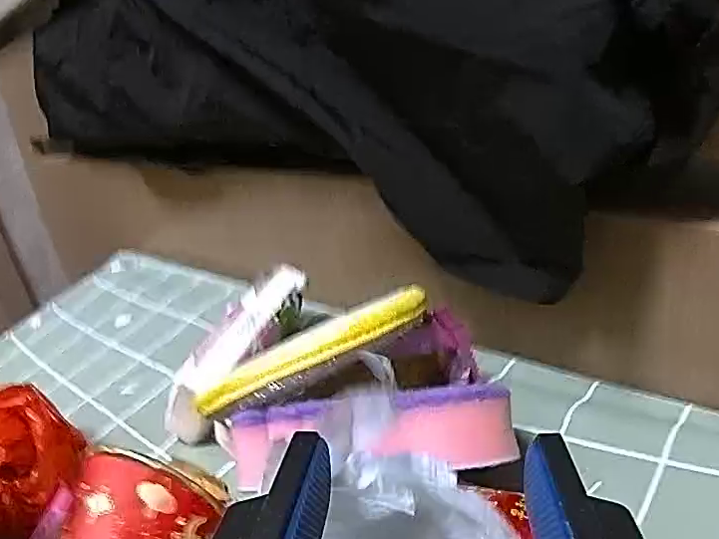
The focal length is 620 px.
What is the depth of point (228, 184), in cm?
42.5
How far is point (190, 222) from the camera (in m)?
0.486
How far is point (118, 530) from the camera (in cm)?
19.4
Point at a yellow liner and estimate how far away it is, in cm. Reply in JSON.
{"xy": [376, 320], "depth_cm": 23.8}
